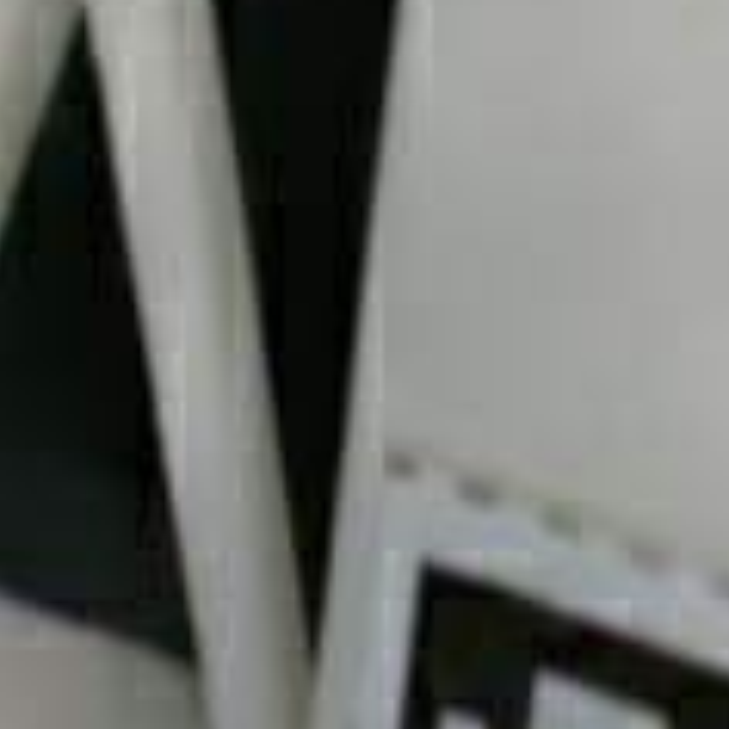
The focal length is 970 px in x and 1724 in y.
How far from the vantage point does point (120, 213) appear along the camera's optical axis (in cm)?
8.7

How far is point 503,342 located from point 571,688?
1.2cm

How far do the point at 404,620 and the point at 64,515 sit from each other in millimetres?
47

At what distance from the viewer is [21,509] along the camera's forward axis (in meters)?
0.092

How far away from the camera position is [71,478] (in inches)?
3.58

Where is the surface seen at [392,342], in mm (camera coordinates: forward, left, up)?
(55, -2, 1)

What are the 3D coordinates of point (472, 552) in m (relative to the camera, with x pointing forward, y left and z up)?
(0.055, -0.006, -0.006)

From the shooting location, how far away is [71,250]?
0.287ft

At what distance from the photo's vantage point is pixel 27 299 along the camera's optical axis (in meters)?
0.089

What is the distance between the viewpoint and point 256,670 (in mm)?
63

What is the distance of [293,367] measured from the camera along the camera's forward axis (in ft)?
0.285

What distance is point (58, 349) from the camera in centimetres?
8.9

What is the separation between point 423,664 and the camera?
0.056m

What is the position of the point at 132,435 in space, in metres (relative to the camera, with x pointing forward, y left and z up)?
(0.089, 0.021, -0.004)
